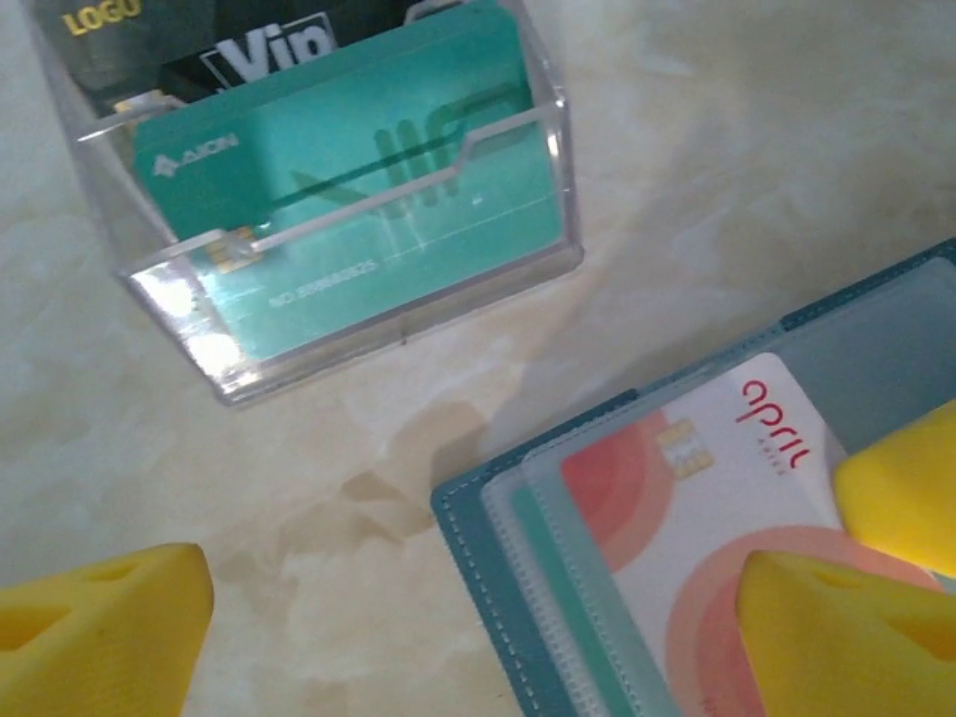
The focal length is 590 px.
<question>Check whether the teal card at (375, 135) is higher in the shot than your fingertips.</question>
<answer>yes</answer>
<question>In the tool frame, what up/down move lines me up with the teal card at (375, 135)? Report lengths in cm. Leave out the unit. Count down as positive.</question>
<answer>-6.0</answer>
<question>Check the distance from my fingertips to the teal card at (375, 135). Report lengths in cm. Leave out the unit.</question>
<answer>9.6</answer>
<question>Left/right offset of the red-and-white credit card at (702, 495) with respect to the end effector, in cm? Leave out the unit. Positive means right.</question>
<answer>5.2</answer>
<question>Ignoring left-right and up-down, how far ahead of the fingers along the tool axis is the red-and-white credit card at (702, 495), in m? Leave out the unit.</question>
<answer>0.036</answer>
